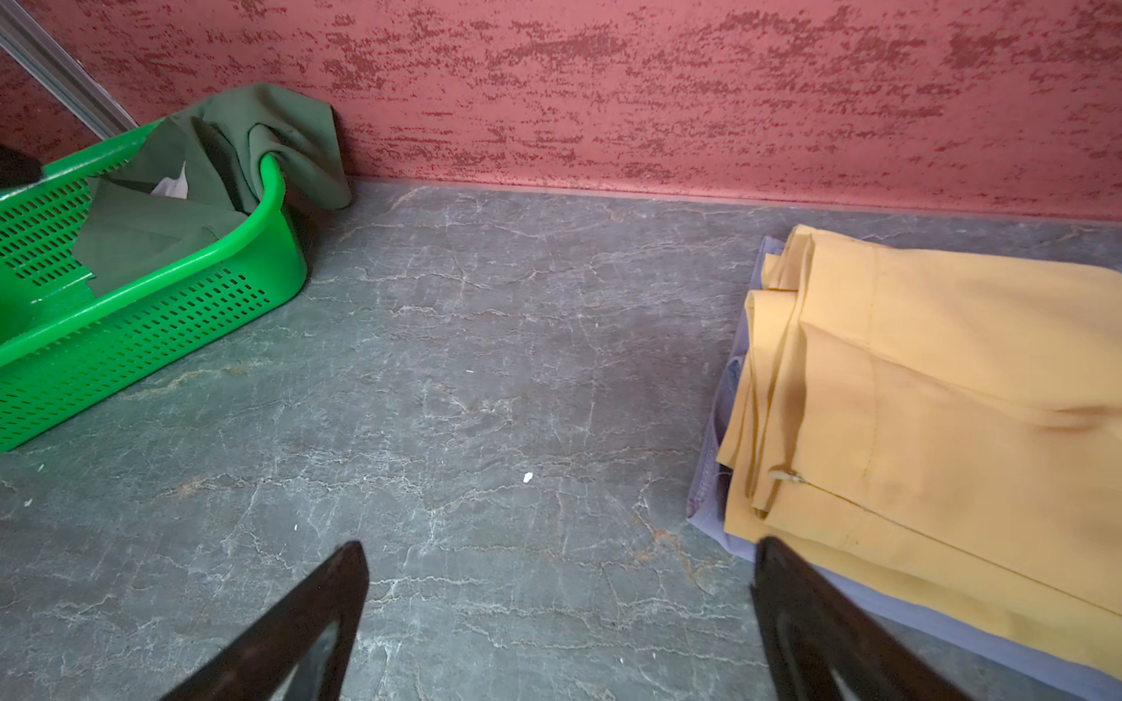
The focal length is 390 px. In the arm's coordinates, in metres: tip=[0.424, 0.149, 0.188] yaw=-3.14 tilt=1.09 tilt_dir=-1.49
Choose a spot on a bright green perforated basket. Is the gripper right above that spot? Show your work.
Bright green perforated basket: at (123, 332)
Going straight down, the gripper lands at: (600, 613)
Offset right in the picture ≈ -0.375 m
Offset up in the picture ≈ 0.176 m
Picture right, in the arm's axes = (cos(yaw), sin(yaw)) = (cos(-3.14), sin(-3.14)) = (-1.000, -0.002)
Picture up, in the arm's axes = (-sin(yaw), cos(yaw)) = (0.002, -1.000)
Move = offset right · picture right + offset up · picture up = -0.375 · (-1.000, -0.002) + 0.176 · (0.002, -1.000) = (0.375, -0.175) m
Target = tip + move = (0.424, 0.149) + (0.375, -0.175) = (0.799, -0.026) m
Length of the move = √(0.375² + (-0.175)²) = 0.414 m
Lined up (within 0.02 m)? 0.414 ≥ 0.02, so no
